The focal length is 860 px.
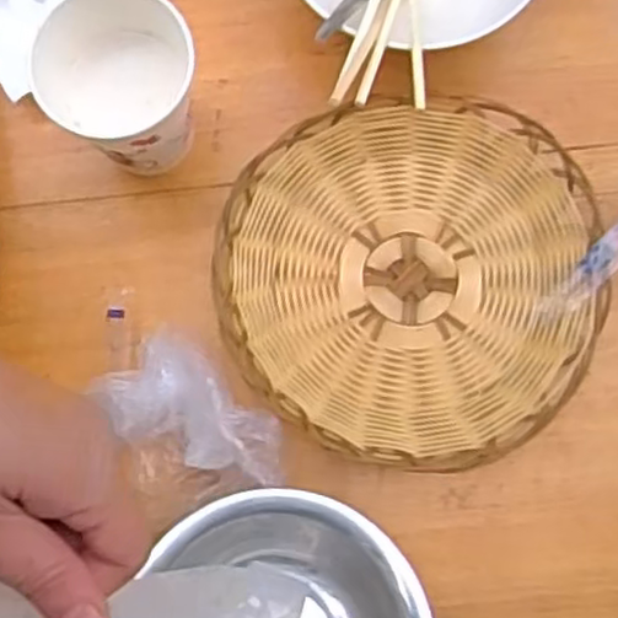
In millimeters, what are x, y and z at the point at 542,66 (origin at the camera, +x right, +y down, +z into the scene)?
(156, -161, 563)

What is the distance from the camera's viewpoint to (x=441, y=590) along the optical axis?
519 mm

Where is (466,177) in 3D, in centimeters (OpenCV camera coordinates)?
(9.9, -8.3, 53.5)

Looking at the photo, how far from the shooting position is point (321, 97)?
56.4 cm

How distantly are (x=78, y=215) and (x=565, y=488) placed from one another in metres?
0.351

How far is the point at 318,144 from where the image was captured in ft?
1.752

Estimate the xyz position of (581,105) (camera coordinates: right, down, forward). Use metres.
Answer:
(0.181, -0.135, 0.559)

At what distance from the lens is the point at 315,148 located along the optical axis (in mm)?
534

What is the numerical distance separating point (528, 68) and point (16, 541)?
1.446 feet

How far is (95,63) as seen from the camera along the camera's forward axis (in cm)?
48.0

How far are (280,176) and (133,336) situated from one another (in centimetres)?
13.5

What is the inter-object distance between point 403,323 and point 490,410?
0.243 feet

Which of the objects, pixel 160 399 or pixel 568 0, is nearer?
pixel 160 399

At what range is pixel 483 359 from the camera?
520 millimetres

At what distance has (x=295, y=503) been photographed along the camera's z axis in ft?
1.616

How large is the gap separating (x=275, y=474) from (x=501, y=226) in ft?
0.675

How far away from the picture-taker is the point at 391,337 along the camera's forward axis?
20.59 inches

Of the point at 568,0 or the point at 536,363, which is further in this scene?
the point at 568,0

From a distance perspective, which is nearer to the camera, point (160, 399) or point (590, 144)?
point (160, 399)

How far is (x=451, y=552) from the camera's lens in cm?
52.2

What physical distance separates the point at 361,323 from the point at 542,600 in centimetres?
19.9
